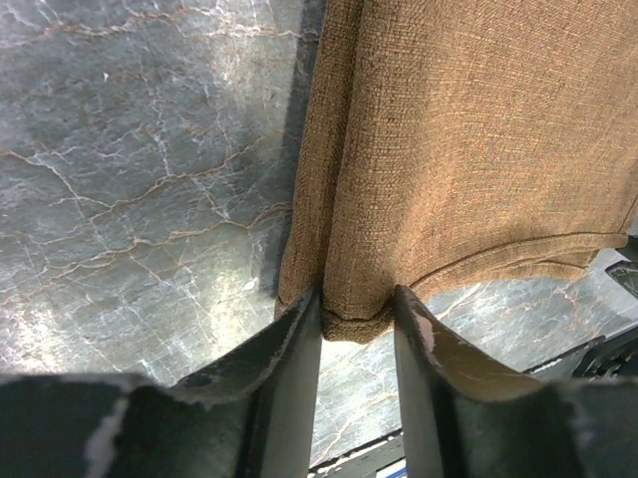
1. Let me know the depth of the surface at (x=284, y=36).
12 cm.
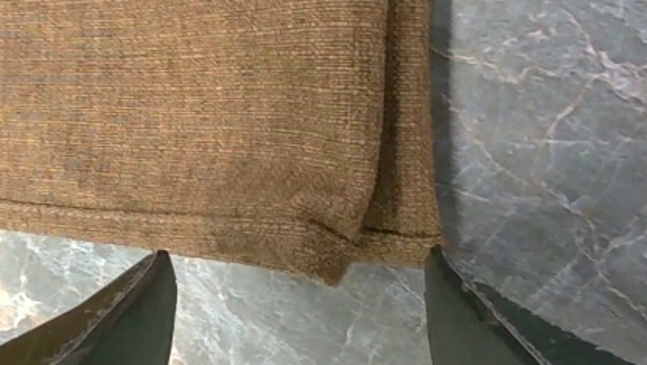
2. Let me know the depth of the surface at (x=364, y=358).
17 cm.
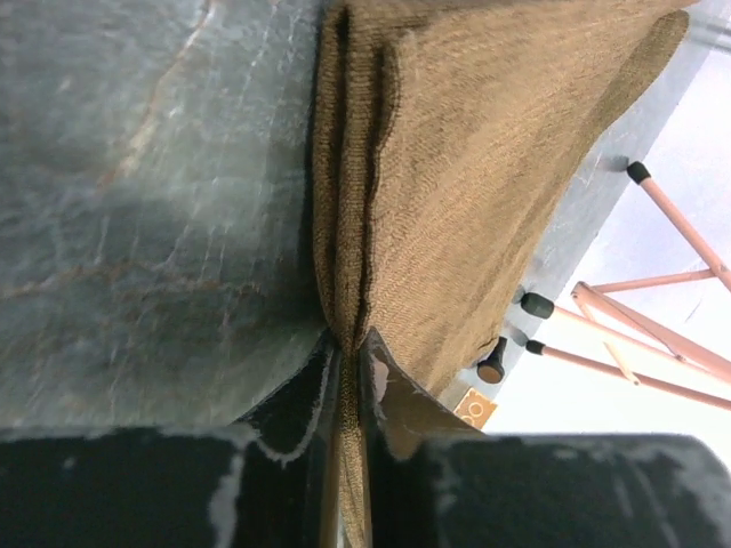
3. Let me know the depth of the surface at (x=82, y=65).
6 cm.
